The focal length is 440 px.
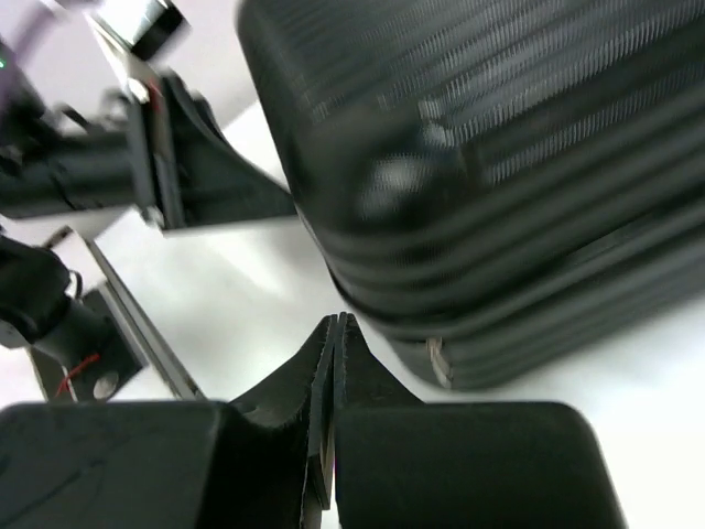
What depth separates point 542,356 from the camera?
28.5cm

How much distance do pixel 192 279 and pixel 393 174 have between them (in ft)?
1.252

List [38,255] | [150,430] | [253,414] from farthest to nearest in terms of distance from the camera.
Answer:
1. [38,255]
2. [253,414]
3. [150,430]

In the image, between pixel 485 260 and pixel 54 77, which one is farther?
pixel 54 77

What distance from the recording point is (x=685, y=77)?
156 mm

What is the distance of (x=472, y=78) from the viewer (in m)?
0.171

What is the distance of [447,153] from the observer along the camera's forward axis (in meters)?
0.168

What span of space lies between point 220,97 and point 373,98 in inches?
26.76

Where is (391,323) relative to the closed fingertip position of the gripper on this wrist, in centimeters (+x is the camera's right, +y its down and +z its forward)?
(2.5, 1.1, 8.9)

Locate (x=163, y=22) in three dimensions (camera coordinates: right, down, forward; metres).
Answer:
(-0.119, -0.153, 0.269)

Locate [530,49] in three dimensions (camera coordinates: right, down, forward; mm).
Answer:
(68, -85, 167)

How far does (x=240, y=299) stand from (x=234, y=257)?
6.7 cm

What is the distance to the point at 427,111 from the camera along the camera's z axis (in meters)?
0.171

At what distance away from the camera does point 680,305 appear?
0.936ft

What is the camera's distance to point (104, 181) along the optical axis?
278 millimetres

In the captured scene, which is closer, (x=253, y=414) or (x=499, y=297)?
(x=253, y=414)

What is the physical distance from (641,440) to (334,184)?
229mm

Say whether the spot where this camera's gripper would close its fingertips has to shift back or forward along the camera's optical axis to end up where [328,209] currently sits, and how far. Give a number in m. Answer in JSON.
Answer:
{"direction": "forward", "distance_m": 0.046}

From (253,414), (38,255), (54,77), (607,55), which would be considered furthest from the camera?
(54,77)

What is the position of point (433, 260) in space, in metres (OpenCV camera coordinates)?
(0.035, -0.003, 0.192)

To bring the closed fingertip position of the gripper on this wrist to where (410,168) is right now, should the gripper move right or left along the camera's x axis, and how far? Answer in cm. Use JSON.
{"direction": "right", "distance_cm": 2.7}

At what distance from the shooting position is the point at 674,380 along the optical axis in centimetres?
26.0

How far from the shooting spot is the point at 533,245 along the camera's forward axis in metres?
0.194

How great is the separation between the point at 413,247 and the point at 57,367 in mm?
504

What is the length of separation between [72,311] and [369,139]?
431 millimetres

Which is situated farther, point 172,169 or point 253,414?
point 172,169

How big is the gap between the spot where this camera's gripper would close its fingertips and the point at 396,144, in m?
0.076
